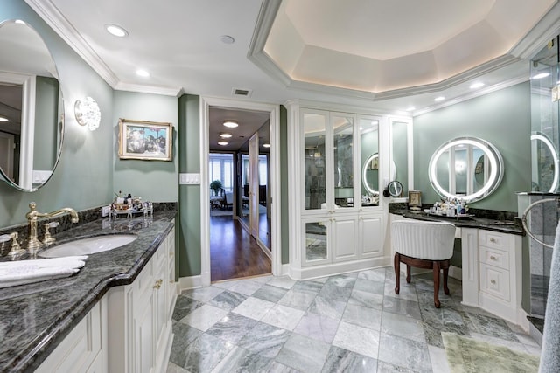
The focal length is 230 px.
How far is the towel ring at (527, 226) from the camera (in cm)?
164.1
